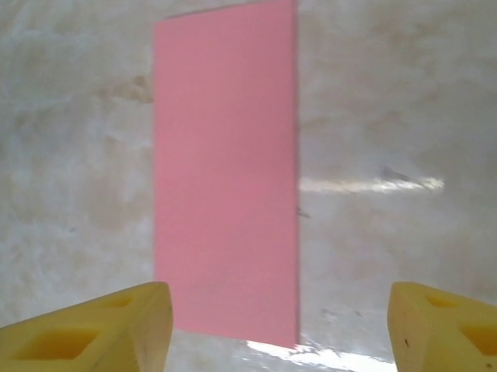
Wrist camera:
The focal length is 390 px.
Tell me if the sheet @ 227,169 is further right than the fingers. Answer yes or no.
No.
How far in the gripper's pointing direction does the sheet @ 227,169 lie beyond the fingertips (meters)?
0.136
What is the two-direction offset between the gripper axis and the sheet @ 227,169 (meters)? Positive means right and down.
-0.031, 0.037
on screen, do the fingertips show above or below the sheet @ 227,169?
Below.
